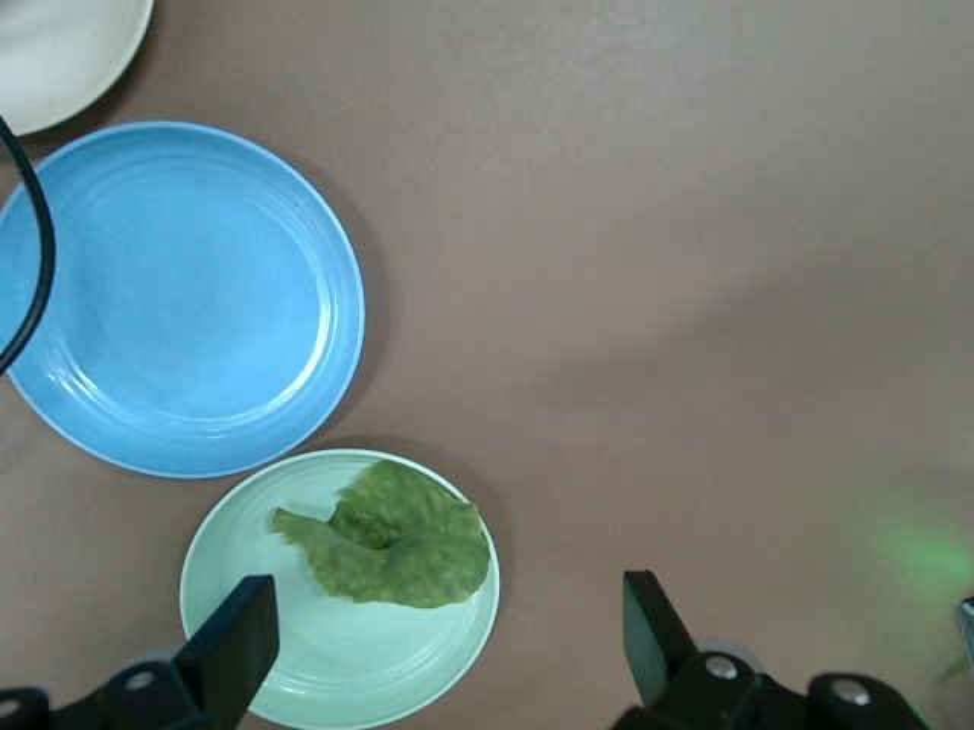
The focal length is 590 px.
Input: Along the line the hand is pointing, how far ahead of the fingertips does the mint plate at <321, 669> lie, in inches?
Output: 8.7
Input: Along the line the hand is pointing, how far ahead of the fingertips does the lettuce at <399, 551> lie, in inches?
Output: 8.3
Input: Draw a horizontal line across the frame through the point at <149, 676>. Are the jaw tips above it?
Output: yes
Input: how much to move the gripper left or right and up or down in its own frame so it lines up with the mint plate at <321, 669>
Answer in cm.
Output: left: 10.3 / down: 17.5
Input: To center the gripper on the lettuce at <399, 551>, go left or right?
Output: left
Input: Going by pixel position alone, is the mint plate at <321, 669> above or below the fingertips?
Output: below
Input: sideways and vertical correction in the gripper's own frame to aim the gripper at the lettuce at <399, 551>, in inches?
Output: left: 1.8 / down: 3.4
